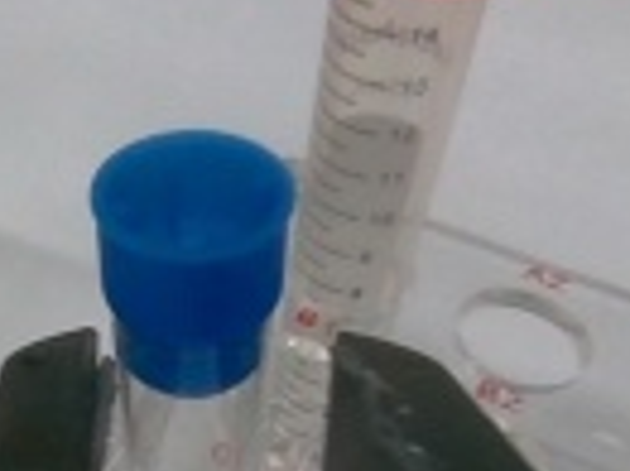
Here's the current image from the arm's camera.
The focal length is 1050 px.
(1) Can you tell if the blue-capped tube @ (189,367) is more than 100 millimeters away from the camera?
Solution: No.
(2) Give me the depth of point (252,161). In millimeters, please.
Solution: ~72 millimeters.
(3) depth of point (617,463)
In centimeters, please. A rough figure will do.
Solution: ~13 centimeters.
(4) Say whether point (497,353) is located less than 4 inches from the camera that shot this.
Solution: No.
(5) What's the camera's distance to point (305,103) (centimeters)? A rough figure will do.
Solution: ~30 centimeters.
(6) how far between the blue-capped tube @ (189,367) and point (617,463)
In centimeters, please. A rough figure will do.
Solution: ~8 centimeters.
